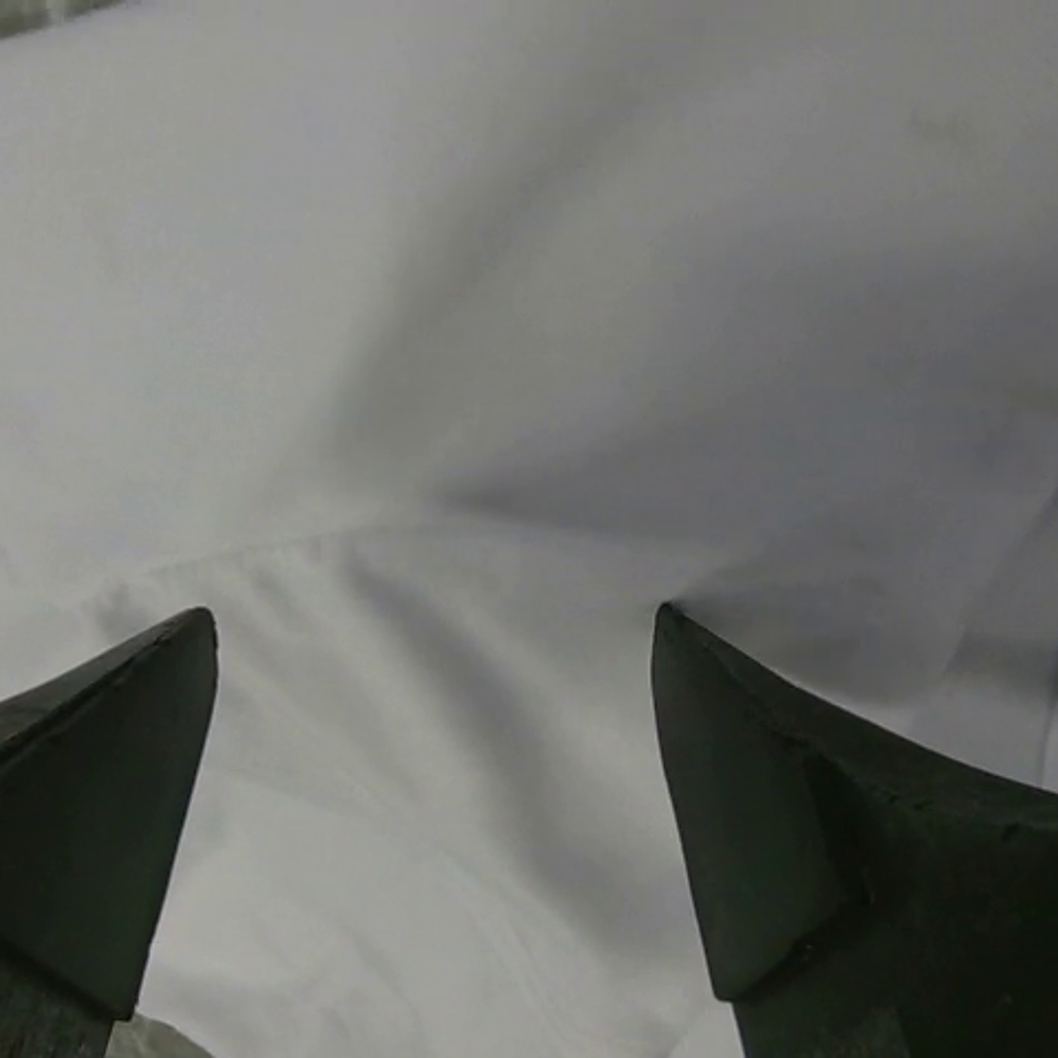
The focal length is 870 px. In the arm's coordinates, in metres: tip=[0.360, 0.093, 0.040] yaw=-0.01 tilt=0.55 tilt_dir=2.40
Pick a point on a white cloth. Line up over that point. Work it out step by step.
White cloth: at (415, 336)
Spot straight below the gripper: (487, 563)
Offset right in the image ≈ -0.013 m
Offset up in the image ≈ 0.043 m
Image right, in the arm's axes = (cos(yaw), sin(yaw)) = (cos(-0.01), sin(-0.01)) = (1.000, -0.010)
Image up, in the arm's axes = (-sin(yaw), cos(yaw)) = (0.010, 1.000)
Move = offset right × image right + offset up × image up = -0.013 × (1.000, -0.010) + 0.043 × (0.010, 1.000) = (-0.013, 0.043) m
Goal = tip + move = (0.360, 0.093) + (-0.013, 0.043) = (0.347, 0.136) m
Length of the move = √((-0.013)² + 0.043²) = 0.045 m
Lined up before the move (within 0.02 m)? 0.045 ≥ 0.02, so no
